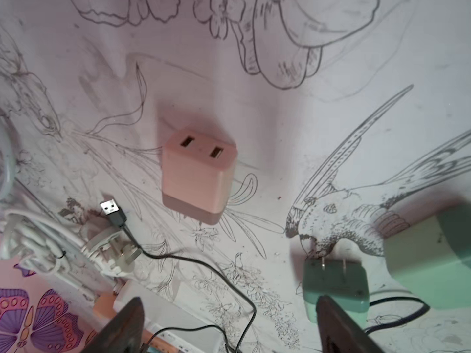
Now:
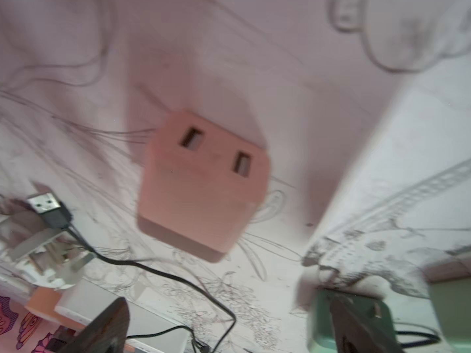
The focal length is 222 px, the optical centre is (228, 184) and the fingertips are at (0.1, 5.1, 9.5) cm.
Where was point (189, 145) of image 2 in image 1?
[187, 146]
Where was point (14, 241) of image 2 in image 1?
[90, 236]
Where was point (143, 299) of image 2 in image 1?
[179, 297]
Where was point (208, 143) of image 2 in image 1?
[196, 143]
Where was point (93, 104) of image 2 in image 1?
[138, 134]
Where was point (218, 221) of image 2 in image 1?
[205, 188]
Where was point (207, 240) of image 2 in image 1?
[203, 204]
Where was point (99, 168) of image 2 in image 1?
[142, 176]
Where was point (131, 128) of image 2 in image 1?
[159, 145]
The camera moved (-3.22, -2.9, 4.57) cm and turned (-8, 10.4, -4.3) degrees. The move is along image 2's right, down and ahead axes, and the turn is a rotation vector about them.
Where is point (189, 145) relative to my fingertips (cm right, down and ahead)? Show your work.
In image 1: (187, 146)
Lens distortion: small
Without the rotation = (187, 146) rotated by (8, -10.4, 4.3) degrees = (146, 105)
Shift in x = 146 - 189 = -43 px
Pixels from centre = 146 - 228 = -82 px
Depth = (focal length * move right - pixels from centre * move ahead) / shift = (222 * (-3.22) - (-82) * 4.57) / (-43) = (-714.84 - (-374.74)) / (-43) = -340.1 / (-43) = 7.9 cm
Right of the camera = (x - centre x) * depth / focal length = (189 - 228) * 7.9 / 222 = -1.4 cm
Down from the camera = (y - centre y) * depth / focal length = (145 - 184) * 7.9 / 222 = -1.4 cm
Offset = (right, down, depth) - fingertips = (-1.4, -1.4, 7.9) - (0.1, 5.1, 9.5) = (-1.5, -6.5, -1.6) cm
Between the fingers? no
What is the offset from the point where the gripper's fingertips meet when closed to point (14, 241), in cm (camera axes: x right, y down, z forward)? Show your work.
In image 1: (90, 236)
Lens distortion: small
Without the rotation = (90, 236) rotated by (8, -10.4, 4.3) degrees = (27, 196)
Shift in y = 196 - 241 = -45 px
Pixels from centre = 196 - 184 = 12 px
Depth = (focal length * move down - pixels from centre * move ahead) / shift = (222 * (-2.9) - 12 * 4.57) / (-45) = (-643.8 - 54.84) / (-45) = -698.64 / (-45) = 15.5 cm
Right of the camera ~ -15.0 cm
Down from the camera ~ 3.8 cm
Offset = (right, down, depth) - fingertips = (-15.0, 3.8, 15.5) - (0.1, 5.1, 9.5) = (-15.1, -1.3, 6.0) cm
Between the fingers? no
